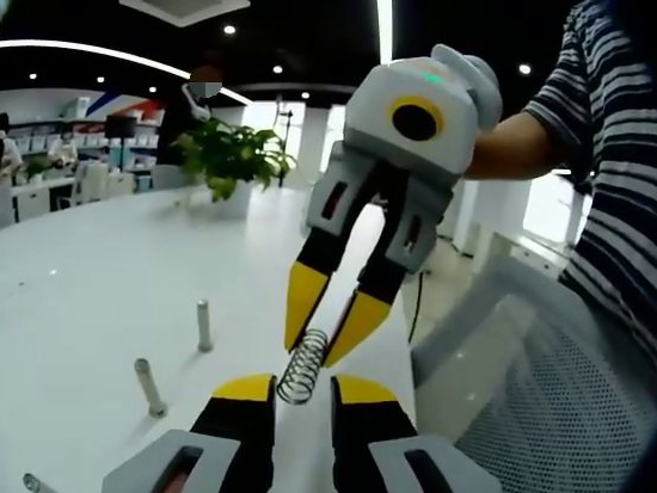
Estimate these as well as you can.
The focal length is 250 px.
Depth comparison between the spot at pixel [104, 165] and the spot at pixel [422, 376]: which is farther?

the spot at pixel [104, 165]

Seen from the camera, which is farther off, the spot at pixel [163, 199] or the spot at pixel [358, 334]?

the spot at pixel [163, 199]

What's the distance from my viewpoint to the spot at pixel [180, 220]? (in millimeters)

665 mm

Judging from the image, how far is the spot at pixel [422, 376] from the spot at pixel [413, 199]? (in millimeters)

235 mm

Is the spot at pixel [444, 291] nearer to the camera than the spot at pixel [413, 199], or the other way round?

the spot at pixel [413, 199]

